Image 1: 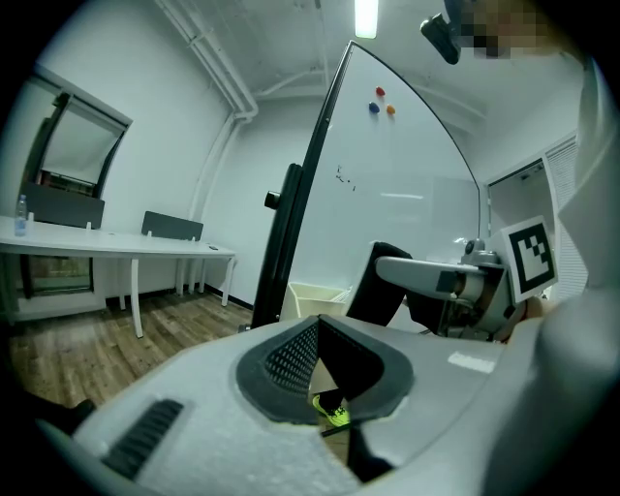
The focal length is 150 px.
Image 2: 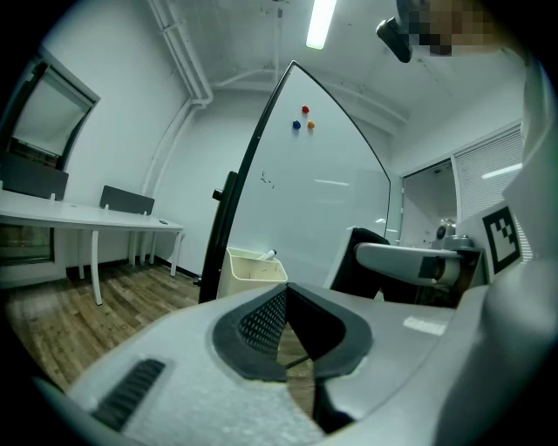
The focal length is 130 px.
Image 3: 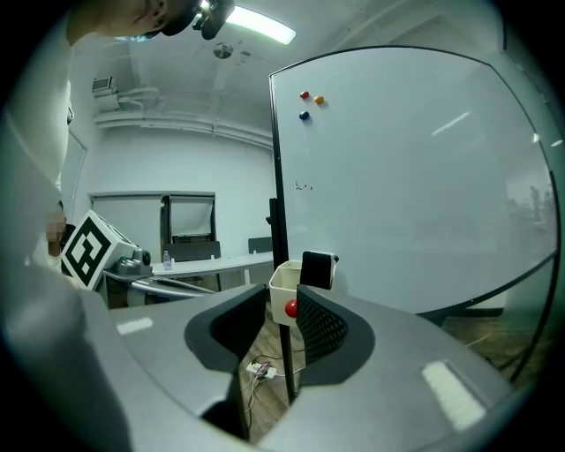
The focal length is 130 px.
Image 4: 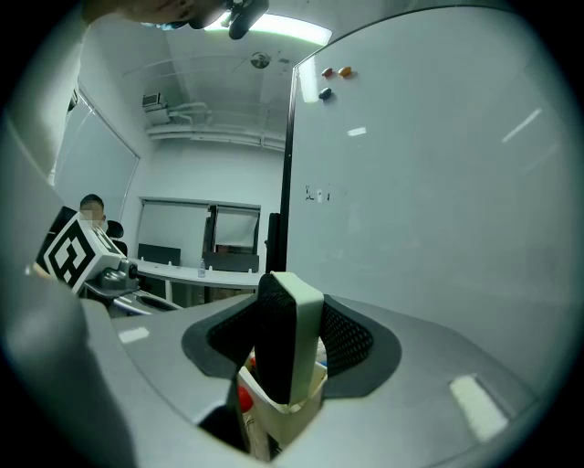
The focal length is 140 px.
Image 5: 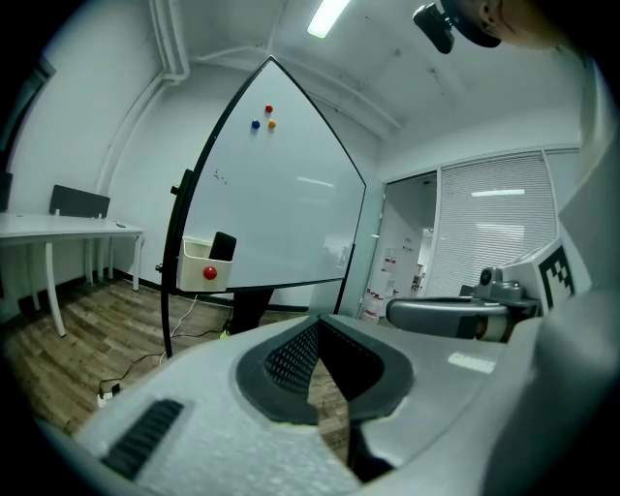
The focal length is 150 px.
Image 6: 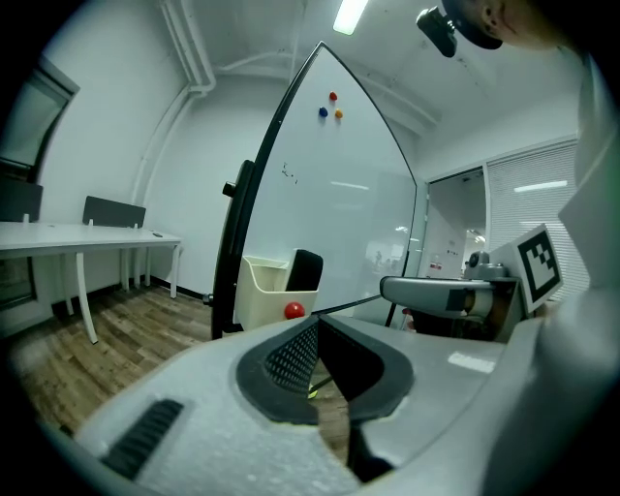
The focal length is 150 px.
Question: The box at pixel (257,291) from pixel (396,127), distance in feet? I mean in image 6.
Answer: 10.4

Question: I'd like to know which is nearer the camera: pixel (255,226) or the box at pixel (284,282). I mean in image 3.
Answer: box at pixel (284,282)

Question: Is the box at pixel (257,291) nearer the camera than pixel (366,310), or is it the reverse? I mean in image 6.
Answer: box at pixel (257,291)

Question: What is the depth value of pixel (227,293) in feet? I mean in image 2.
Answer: 0.7

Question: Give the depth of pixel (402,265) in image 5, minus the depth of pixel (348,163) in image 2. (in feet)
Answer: 6.7

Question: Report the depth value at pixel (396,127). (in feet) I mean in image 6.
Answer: 6.4

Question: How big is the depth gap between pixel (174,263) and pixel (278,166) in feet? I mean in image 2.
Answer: 4.0

